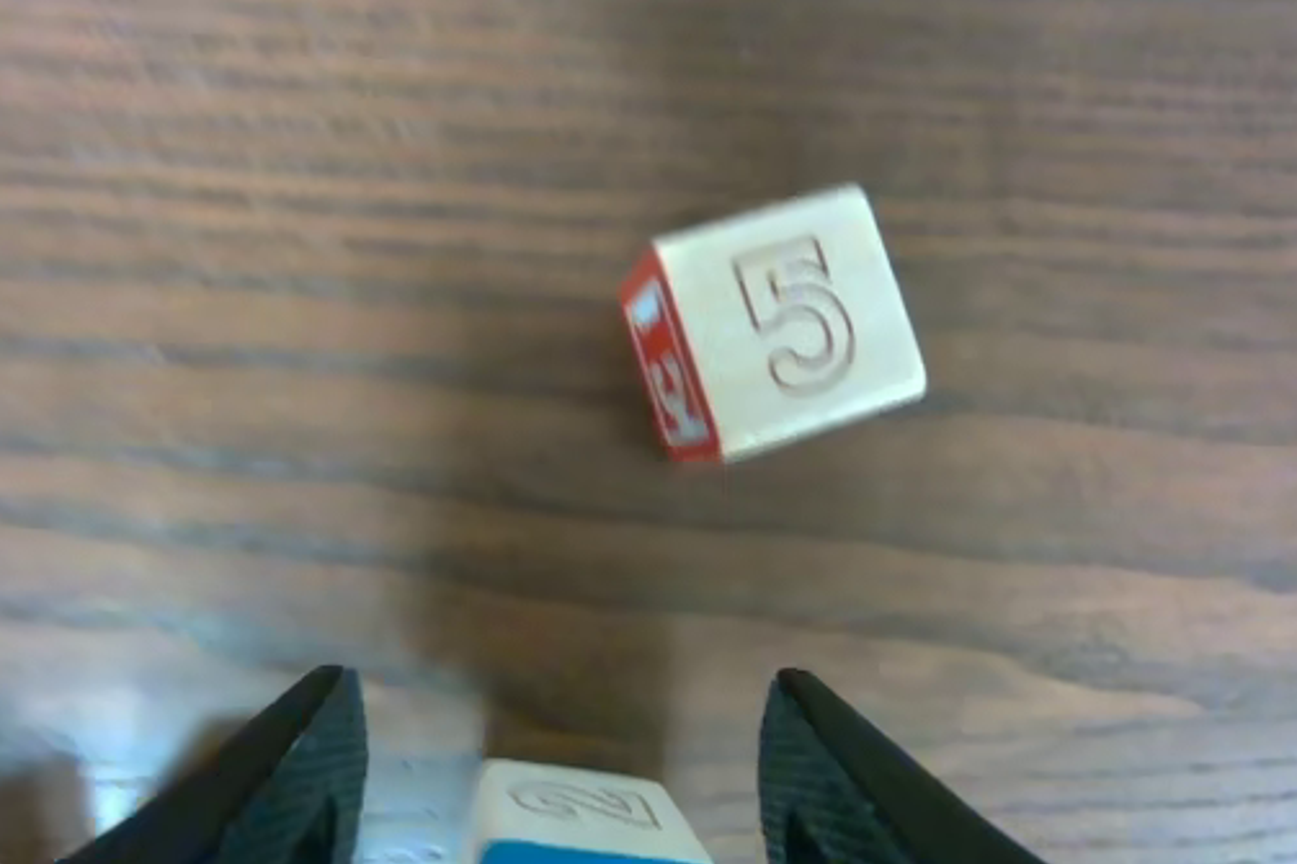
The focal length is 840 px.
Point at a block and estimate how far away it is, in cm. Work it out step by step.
Position in the image: (764, 303)
Endpoints: (639, 365), (899, 289)
Span in pixels = sqrt((899 - 639)**2 + (365 - 289)**2) = 271 px
Physical span ~ 3.8 cm
Distance from the camera = focal length * physical span / span in pixels = 840 * 3.8 / 271 = 11.8 cm
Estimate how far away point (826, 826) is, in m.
0.074
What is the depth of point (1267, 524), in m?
0.145
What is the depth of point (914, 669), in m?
0.137
